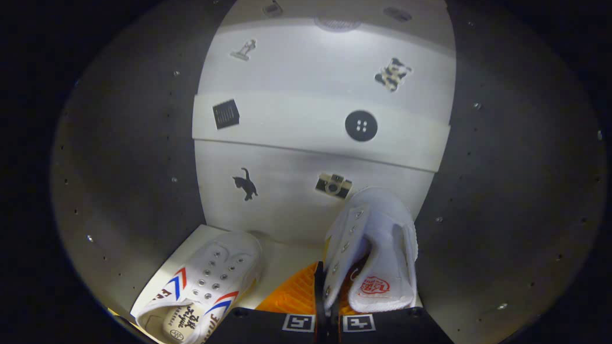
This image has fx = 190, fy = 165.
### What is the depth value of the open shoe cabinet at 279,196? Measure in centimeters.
25.4

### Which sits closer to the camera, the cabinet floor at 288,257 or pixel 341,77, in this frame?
pixel 341,77

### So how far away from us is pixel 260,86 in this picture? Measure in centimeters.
20.9

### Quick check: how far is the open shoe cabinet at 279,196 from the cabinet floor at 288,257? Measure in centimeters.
10.3

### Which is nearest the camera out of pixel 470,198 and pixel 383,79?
pixel 470,198

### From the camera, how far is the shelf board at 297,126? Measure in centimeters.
21.9

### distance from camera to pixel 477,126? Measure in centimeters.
13.6

